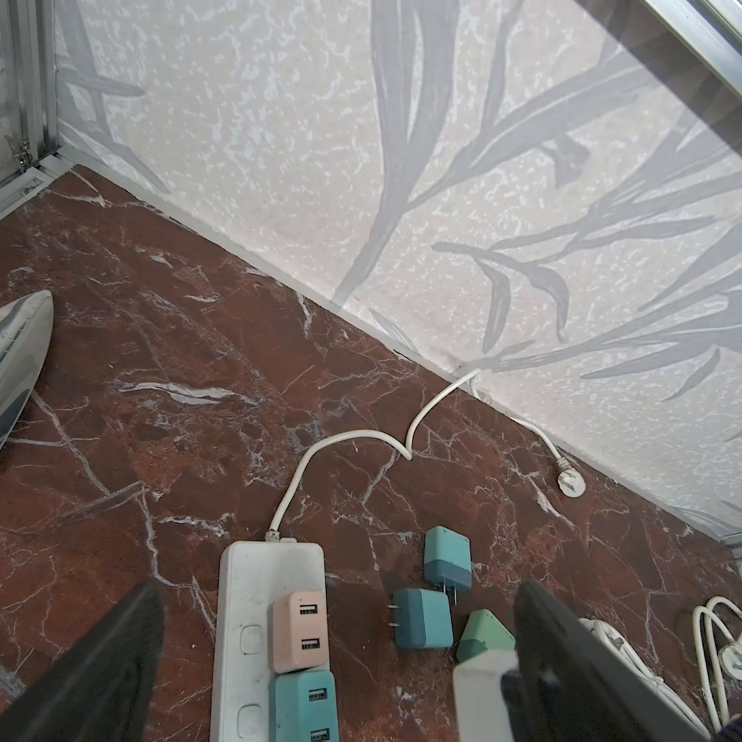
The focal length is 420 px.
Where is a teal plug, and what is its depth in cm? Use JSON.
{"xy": [420, 624], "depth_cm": 35.5}
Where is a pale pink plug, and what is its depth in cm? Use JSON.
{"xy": [300, 611], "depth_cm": 26.9}
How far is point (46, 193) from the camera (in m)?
0.427
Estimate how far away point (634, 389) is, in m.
0.574
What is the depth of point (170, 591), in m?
0.306
